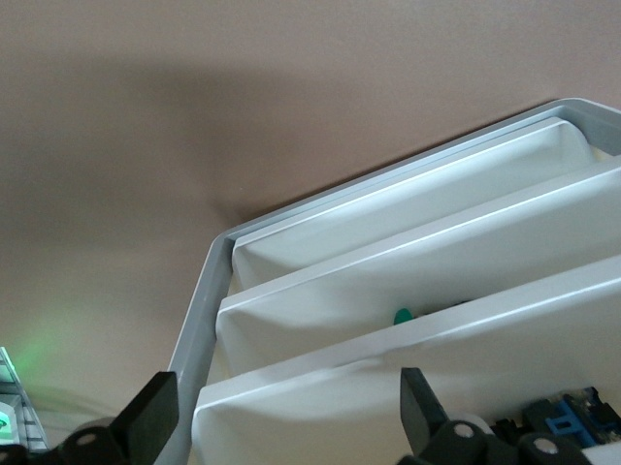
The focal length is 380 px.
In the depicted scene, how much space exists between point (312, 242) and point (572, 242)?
0.554ft

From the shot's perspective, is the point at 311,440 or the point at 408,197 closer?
the point at 311,440

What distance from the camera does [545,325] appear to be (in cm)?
16.1

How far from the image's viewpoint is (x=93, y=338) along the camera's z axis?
0.391 m

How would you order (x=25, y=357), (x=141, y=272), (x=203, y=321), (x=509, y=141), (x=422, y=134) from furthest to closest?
(x=25, y=357), (x=141, y=272), (x=422, y=134), (x=509, y=141), (x=203, y=321)

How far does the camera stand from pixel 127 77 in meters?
0.251

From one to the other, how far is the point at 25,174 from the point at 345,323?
0.883ft

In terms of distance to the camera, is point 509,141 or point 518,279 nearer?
point 518,279

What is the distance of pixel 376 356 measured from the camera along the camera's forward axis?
0.167m

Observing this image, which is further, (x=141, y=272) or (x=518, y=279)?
(x=141, y=272)

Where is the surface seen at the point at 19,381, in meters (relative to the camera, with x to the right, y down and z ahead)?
(-0.335, 0.165, 0.426)

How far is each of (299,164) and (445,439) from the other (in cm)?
22.2

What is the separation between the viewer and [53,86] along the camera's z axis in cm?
25.4

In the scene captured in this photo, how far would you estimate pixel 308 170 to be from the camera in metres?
0.290

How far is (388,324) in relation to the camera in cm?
24.3

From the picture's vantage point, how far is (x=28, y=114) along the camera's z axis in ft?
0.865

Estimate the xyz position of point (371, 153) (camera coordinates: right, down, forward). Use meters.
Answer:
(0.043, -0.063, 0.284)

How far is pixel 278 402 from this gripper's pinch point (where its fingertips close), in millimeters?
23

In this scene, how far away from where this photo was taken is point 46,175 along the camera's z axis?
0.290 m

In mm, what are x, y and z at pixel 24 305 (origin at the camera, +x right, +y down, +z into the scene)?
(-282, 67, 363)

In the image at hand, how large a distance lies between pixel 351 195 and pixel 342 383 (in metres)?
0.150

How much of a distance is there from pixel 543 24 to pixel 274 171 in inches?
8.01

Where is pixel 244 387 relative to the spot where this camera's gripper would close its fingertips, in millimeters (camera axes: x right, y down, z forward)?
(-23, 10, 15)

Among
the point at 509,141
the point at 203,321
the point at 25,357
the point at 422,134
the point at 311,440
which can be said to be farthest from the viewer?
the point at 25,357

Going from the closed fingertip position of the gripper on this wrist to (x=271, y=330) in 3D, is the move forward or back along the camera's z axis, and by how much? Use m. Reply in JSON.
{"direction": "forward", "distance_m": 0.077}

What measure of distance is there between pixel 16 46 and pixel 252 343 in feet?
0.800

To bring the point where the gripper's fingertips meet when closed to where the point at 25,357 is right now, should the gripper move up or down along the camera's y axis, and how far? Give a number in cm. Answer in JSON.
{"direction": "down", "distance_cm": 7.0}
